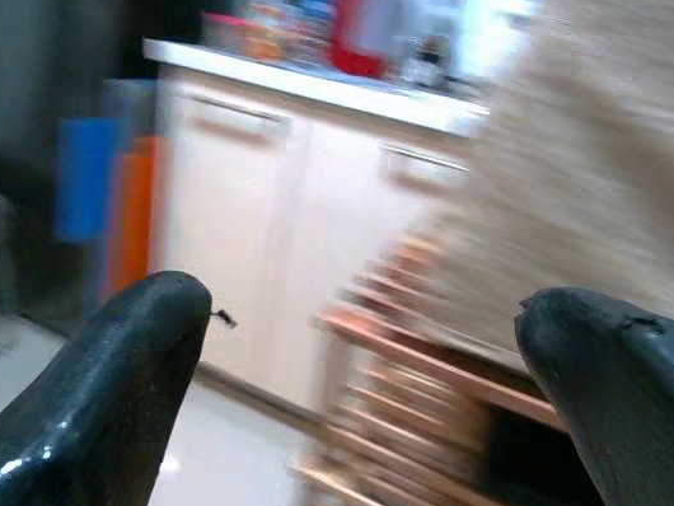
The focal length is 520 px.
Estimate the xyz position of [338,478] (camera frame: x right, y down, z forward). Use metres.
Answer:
(0.002, 0.257, 0.582)

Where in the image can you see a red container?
(364,12)

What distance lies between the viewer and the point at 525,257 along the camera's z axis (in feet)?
1.267

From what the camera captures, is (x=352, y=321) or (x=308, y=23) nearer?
(x=352, y=321)

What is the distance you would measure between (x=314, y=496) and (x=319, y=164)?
22.73 inches

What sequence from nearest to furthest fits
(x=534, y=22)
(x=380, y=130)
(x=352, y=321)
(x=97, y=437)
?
(x=97, y=437) → (x=534, y=22) → (x=352, y=321) → (x=380, y=130)

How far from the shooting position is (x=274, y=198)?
1.001 m

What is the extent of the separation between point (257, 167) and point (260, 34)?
0.270 m

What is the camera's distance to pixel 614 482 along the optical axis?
0.257 ft

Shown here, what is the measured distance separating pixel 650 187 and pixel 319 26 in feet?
2.889

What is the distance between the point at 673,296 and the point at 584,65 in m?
0.167

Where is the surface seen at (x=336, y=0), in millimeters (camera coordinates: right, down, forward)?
(-2, -535, 1083)

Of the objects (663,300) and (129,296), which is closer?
(129,296)

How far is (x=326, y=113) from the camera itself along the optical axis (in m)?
0.933

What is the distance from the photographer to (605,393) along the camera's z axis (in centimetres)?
7.9

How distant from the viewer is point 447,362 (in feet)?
1.470

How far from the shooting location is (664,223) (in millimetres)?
341

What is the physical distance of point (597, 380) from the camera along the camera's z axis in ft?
0.267
